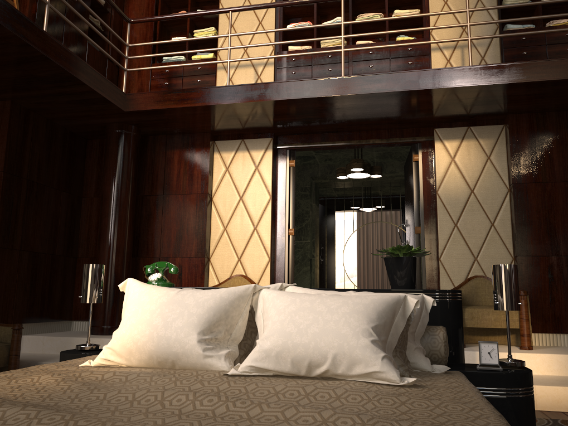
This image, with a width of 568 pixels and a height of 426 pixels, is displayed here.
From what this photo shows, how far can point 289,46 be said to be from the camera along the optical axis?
17.4 feet

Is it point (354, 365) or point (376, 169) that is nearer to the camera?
point (354, 365)

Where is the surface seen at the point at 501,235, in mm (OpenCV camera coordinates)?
(1840, 191, 4174)

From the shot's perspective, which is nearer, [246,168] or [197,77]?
[246,168]

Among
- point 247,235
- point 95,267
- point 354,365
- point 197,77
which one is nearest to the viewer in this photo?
point 354,365

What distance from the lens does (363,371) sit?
4.52 feet

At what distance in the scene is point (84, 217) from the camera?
16.3 ft

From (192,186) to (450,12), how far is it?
8.89 feet

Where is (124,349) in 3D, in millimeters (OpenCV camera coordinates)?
(-507, 433, 1570)

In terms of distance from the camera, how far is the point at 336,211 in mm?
6463

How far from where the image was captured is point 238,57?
5.00 m

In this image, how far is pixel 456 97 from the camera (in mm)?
3922

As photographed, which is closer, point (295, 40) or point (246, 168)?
point (295, 40)

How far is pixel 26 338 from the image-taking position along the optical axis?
414cm

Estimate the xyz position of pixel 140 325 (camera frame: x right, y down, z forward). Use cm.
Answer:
(-46, 36, 158)

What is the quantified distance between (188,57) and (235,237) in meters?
2.06

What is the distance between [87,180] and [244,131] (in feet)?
5.57

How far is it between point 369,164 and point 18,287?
11.7 feet

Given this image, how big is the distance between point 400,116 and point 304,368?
10.9ft

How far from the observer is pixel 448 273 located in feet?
13.8

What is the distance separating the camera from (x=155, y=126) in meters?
4.68

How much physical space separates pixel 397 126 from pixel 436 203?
0.80 metres

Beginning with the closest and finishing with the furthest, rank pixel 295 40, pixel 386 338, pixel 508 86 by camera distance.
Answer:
pixel 386 338, pixel 508 86, pixel 295 40
